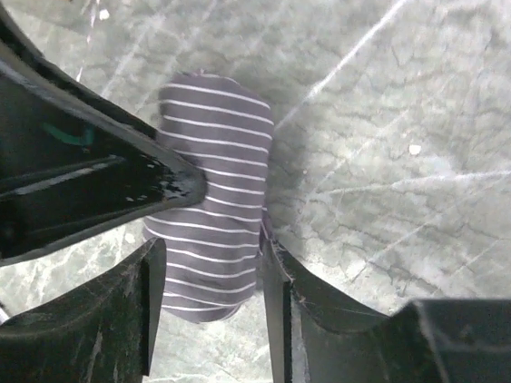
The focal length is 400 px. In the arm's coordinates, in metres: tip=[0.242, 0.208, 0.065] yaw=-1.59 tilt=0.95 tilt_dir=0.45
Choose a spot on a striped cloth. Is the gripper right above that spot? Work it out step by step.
Striped cloth: at (216, 127)
Spot straight below the gripper: (238, 241)
Offset right in the picture ≈ -0.006 m
Offset up in the picture ≈ 0.047 m
Picture right, in the arm's axes = (cos(yaw), sin(yaw)) = (cos(-1.59), sin(-1.59)) = (-0.019, -1.000)
Picture up, in the arm's axes = (-sin(yaw), cos(yaw)) = (1.000, -0.019)
Move = offset right × picture right + offset up × picture up = -0.006 × (-0.019, -1.000) + 0.047 × (1.000, -0.019) = (0.047, 0.005) m
Goal = tip + move = (0.242, 0.208) + (0.047, 0.005) = (0.289, 0.213) m
Length of the move = √(0.047² + 0.005²) = 0.047 m
Lined up (within 0.02 m)? 0.047 ≥ 0.02, so no
